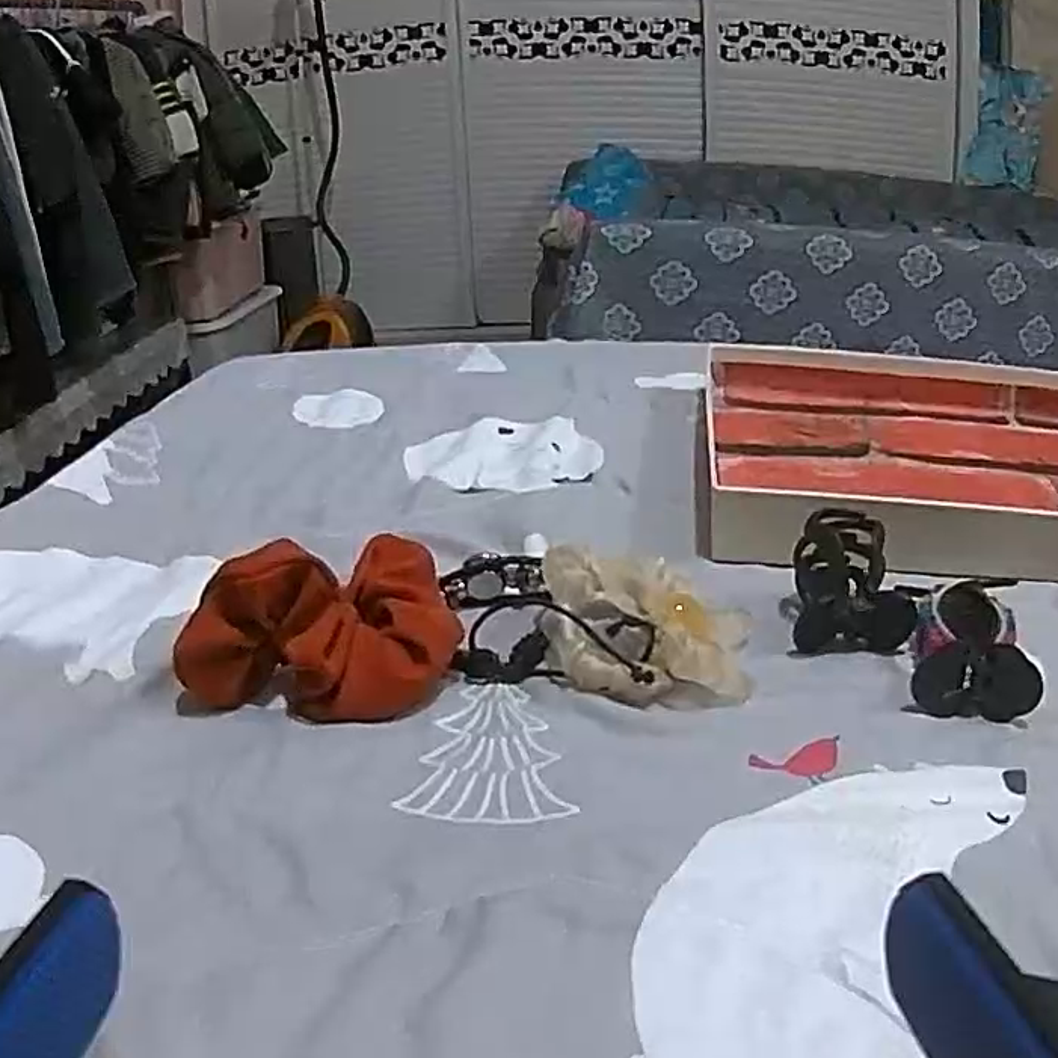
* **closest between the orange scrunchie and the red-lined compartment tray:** The orange scrunchie
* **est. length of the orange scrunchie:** 9.7 cm
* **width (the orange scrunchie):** 5.5 cm
